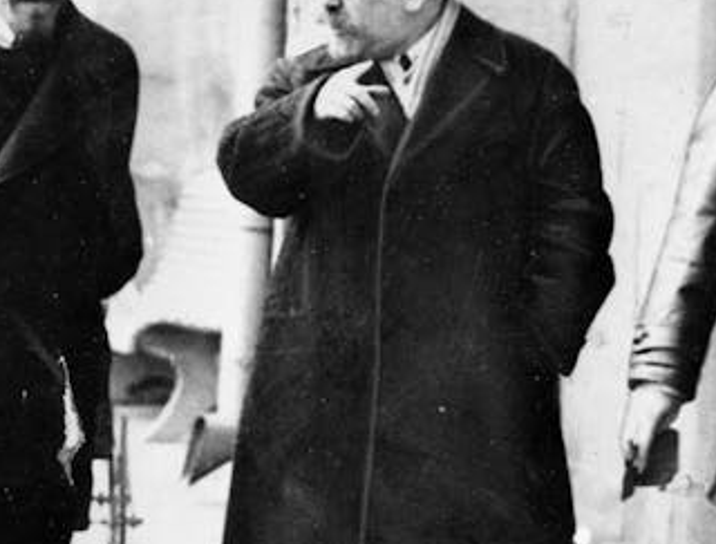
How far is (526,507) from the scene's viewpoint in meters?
4.96

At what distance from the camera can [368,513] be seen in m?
4.94

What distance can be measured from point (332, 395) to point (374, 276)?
0.25 meters

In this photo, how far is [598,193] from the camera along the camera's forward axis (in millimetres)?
4959

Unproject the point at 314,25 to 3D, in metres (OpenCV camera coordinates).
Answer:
(-0.09, -0.49, 5.04)

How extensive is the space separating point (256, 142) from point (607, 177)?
81 cm

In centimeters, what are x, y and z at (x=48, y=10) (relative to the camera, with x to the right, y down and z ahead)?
(-59, -50, 487)

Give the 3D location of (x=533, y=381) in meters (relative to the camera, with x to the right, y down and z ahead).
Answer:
(0.34, 0.21, 4.96)

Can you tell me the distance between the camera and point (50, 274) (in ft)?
16.0

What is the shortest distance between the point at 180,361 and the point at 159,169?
544mm

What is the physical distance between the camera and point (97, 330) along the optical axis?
4.93 metres

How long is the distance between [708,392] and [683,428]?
166mm

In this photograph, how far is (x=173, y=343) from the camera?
5566 millimetres

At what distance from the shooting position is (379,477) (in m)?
4.94

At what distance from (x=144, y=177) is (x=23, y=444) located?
72 cm

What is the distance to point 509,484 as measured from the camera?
4954 mm

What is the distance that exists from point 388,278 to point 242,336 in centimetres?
48

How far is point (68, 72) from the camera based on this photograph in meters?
4.88
